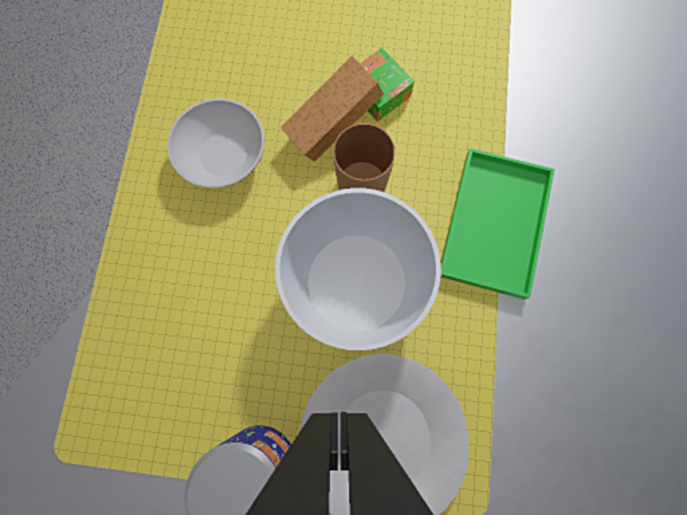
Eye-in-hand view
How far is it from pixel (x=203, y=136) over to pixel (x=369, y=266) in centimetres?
24.4 cm
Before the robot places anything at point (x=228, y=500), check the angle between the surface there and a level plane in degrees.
0°
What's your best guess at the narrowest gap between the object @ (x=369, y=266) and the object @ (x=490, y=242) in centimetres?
2.7 cm
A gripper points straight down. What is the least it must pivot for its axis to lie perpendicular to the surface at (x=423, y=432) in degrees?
2°
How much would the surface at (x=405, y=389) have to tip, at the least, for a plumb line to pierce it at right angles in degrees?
23°
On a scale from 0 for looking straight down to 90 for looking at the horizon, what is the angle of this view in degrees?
13°
